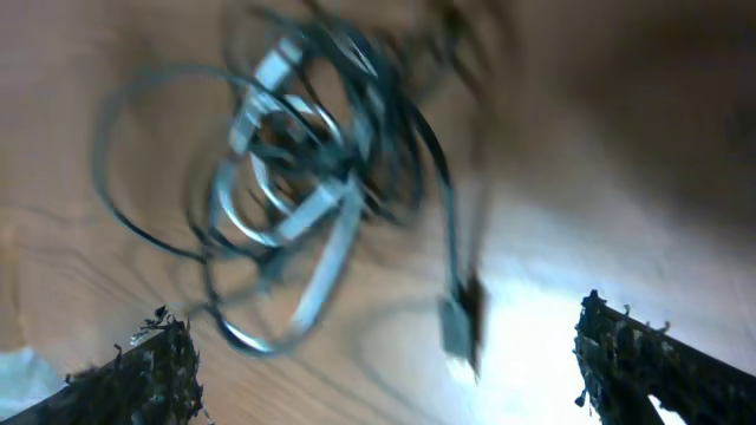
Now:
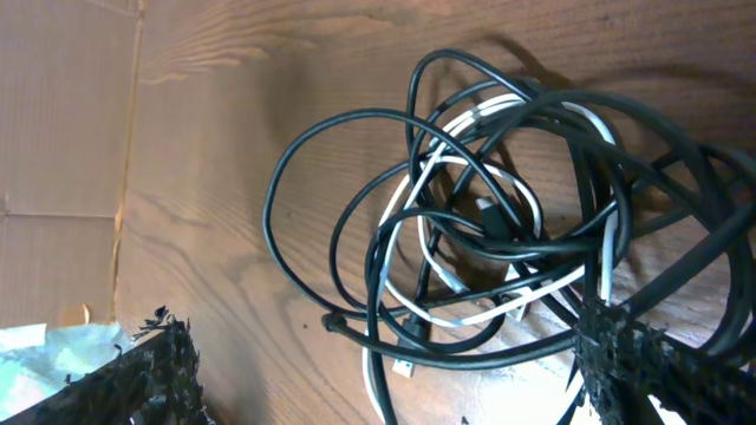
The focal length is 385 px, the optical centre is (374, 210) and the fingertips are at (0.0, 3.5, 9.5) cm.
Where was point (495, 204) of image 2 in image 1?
[305, 136]
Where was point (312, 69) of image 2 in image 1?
[155, 41]
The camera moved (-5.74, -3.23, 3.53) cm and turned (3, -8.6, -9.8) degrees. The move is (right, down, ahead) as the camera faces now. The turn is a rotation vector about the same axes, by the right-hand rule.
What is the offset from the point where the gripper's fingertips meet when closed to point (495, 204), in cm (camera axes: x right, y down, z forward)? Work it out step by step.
Same point in image 1: (305, 136)
Lens distortion: small
Without the rotation = (305, 136) rotated by (-3, 8.6, 9.8) degrees = (375, 152)
Shift in x = 375 - 495 = -120 px
Pixels from centre = 375 - 374 = 1 px
Depth = (focal length * move right - pixels from centre * move ahead) / shift = (385 * (-5.74) - 1 * 3.53) / (-120) = (-2209.9 - 3.53) / (-120) = -2213.43 / (-120) = 18.4 cm
Right of the camera = (x - centre x) * depth / focal length = (495 - 374) * 18.4 / 385 = 5.8 cm
Down from the camera = (y - centre y) * depth / focal length = (204 - 210) * 18.4 / 385 = -0.3 cm
From the fingertips = (right, down, depth) - fingertips = (5.8, -0.3, 18.4) - (0.0, 3.5, 9.5) = (5.8, -3.8, 8.9) cm
Would closing now pinch that exact spot? no
